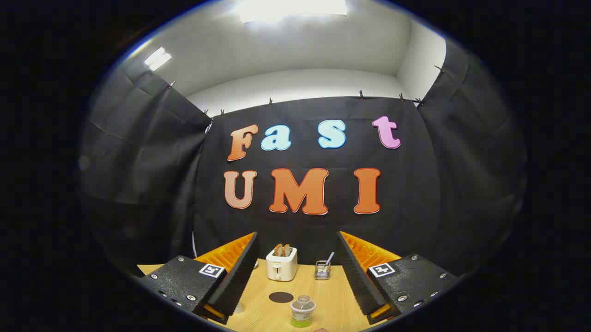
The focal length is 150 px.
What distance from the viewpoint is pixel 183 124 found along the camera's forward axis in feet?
3.404

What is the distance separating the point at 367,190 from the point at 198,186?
1.275 metres

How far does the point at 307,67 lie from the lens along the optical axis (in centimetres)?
180.4

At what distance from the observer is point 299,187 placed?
856 millimetres

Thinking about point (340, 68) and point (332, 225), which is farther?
point (340, 68)

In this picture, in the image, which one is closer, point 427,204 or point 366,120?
point 427,204

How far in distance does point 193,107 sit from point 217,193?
1080 millimetres

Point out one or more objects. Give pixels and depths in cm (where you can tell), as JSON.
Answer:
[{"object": "white toaster", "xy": [281, 264], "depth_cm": 51.7}, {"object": "small wire basket", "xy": [322, 269]}, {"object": "small clear cup", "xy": [303, 311]}, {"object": "wooden table", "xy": [330, 299]}, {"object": "dark round coaster", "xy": [281, 297]}]

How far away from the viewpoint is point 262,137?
3.546 ft

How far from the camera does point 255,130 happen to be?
3.719ft

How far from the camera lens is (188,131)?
3.616 ft

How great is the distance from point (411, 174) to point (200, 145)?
1.737 m

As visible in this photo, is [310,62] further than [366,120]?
Yes

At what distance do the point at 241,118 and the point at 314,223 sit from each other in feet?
3.919

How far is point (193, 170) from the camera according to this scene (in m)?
1.094

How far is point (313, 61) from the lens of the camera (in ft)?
5.476

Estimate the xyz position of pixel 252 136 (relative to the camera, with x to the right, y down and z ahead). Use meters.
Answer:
(-0.365, -0.319, 1.116)

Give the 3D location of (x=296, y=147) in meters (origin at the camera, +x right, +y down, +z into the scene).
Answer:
(-0.019, -0.181, 0.964)
